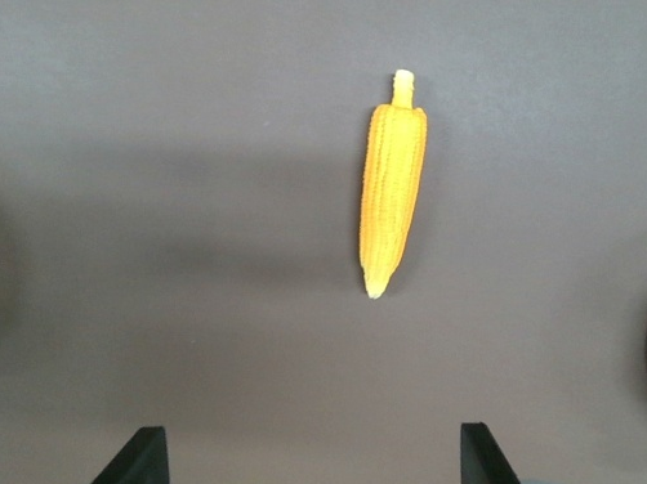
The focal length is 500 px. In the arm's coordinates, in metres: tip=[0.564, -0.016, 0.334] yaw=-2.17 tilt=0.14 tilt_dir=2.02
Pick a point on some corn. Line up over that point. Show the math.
Corn: at (393, 183)
Where the gripper would land: (358, 228)
Error right in the picture: about 0.033 m
Error up in the picture: about 0.049 m
Picture right, in the arm's axes = (cos(yaw), sin(yaw)) = (cos(-2.17), sin(-2.17)) = (-0.564, -0.826)
Picture up, in the arm's axes = (-sin(yaw), cos(yaw)) = (0.826, -0.564)
Move = error right * picture right + error up * picture up = 0.033 * (-0.564, -0.826) + 0.049 * (0.826, -0.564) = (0.022, -0.055) m
New position = tip + move = (0.564, -0.016) + (0.022, -0.055) = (0.586, -0.071) m
Length of the move = sqrt(0.022^2 + (-0.055)^2) = 0.059 m
Lined up to begin with (within 0.02 m)? 0.059 >= 0.02, so no
